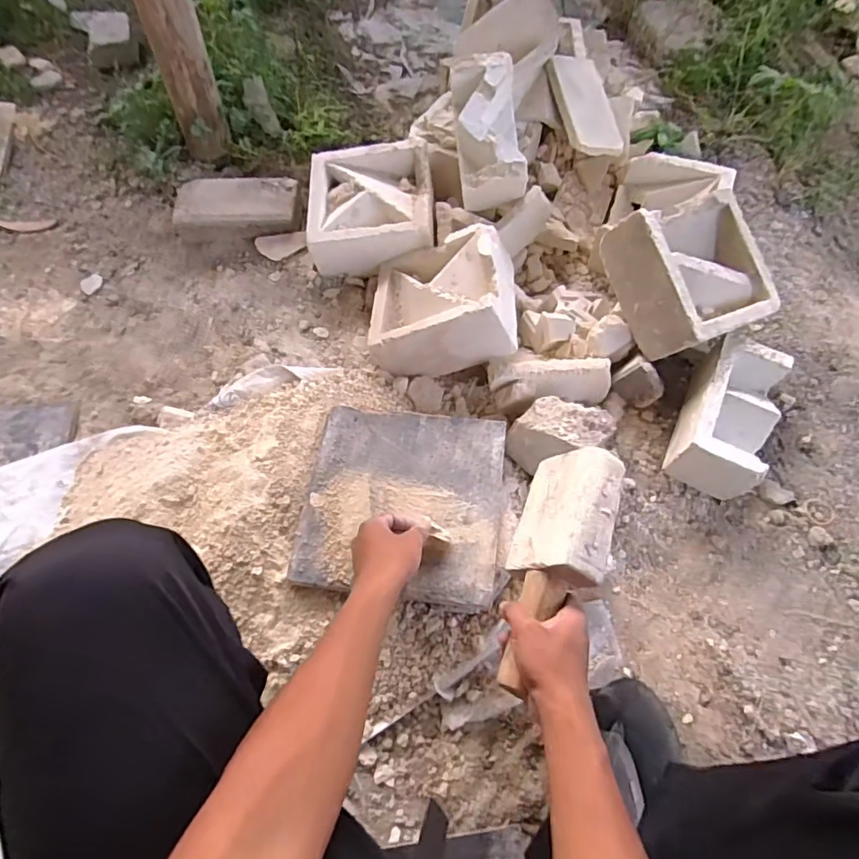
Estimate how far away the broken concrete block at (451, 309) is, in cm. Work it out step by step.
Edges: (451, 234), (451, 373)
Real size ≈ 21.6 cm
Size in the image = 373 − 234 = 139 px
Focal length ≈ 550 px
Distance from the camera = focal length × real size ÷ size in the image = 550 × 21.6 ÷ 139 = 85.5 cm
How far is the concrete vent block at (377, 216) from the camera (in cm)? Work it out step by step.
Edges: (370, 144), (370, 275)
Real size ≈ 22.6 cm
Size in the image = 275 − 144 = 131 px
Distance from the camera = focal length × real size ÷ size in the image = 550 × 22.6 ÷ 131 = 94.9 cm
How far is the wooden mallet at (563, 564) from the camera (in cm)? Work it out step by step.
Edges: (586, 447), (523, 698)
Real size ≈ 26.1 cm
Size in the image = √((586 − 523)² + (698 − 447)²) = 259 px
Distance from the camera = focal length × real size ÷ size in the image = 550 × 26.1 ÷ 259 = 55.4 cm
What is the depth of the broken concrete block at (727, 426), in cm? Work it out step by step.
Edges: (761, 344), (705, 495)
Real size ≈ 22.8 cm
Size in the image = √((761 − 705)² + (495 − 344)²) = 161 px
Distance from the camera = focal length × real size ÷ size in the image = 550 × 22.8 ÷ 161 = 77.9 cm
